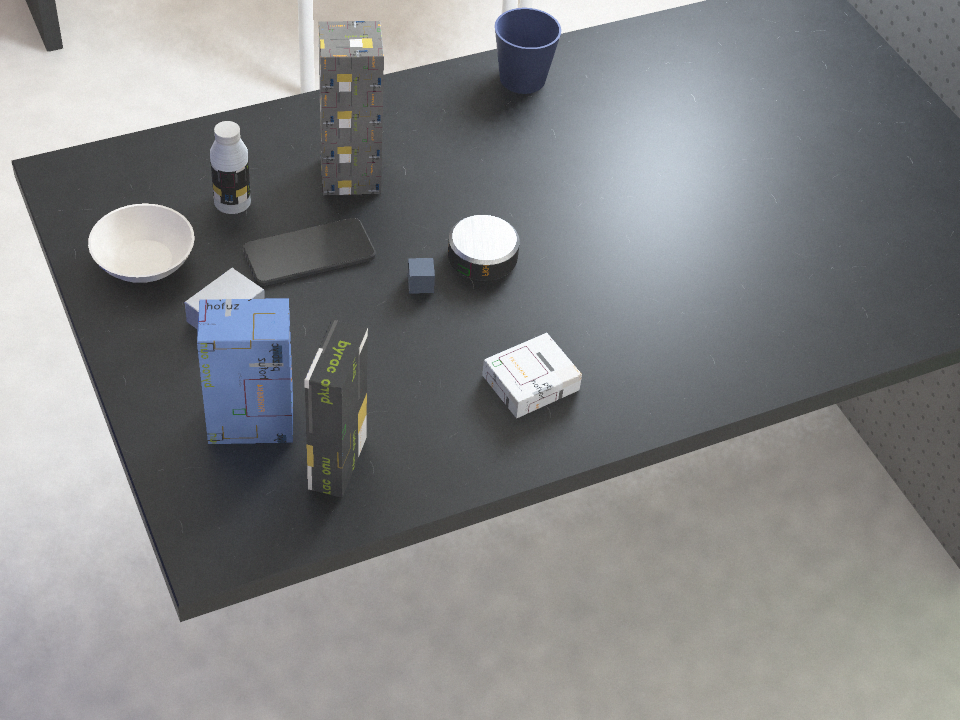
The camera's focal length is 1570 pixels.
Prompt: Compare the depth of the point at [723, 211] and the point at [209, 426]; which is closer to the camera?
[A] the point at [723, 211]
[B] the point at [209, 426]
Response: B

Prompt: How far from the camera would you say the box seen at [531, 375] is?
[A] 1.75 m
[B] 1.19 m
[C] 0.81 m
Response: A

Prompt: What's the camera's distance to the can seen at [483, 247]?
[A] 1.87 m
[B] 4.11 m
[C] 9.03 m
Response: A

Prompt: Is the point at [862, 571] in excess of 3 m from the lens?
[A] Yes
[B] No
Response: B

